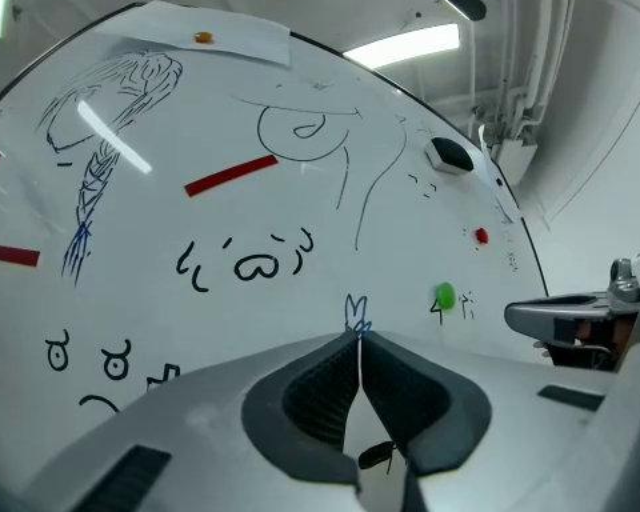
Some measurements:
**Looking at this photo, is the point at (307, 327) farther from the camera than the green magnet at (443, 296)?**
Nope

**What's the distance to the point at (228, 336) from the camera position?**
119 mm

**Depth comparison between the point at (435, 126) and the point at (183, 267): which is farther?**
The point at (435, 126)

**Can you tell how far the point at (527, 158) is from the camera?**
1632 mm

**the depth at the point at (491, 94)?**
1366 mm

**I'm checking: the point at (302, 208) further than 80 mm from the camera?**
Yep

